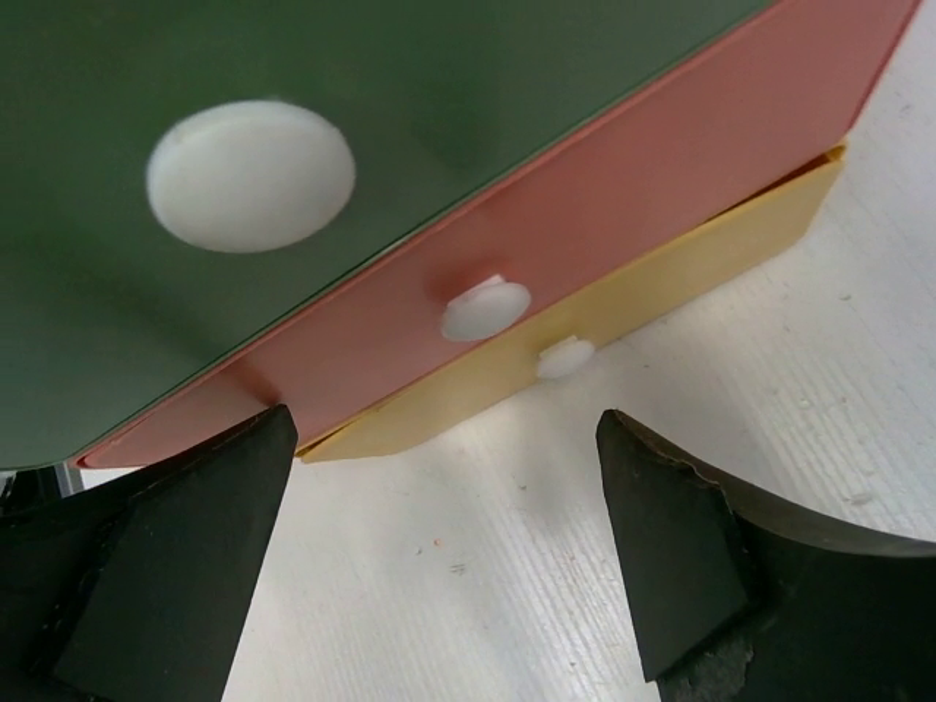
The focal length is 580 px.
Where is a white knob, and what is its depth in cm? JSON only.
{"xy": [244, 176], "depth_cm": 6.2}
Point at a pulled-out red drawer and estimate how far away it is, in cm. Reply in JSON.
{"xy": [775, 94], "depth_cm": 10.4}
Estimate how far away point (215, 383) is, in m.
0.12
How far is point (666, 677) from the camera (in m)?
0.10
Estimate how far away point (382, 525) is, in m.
0.26
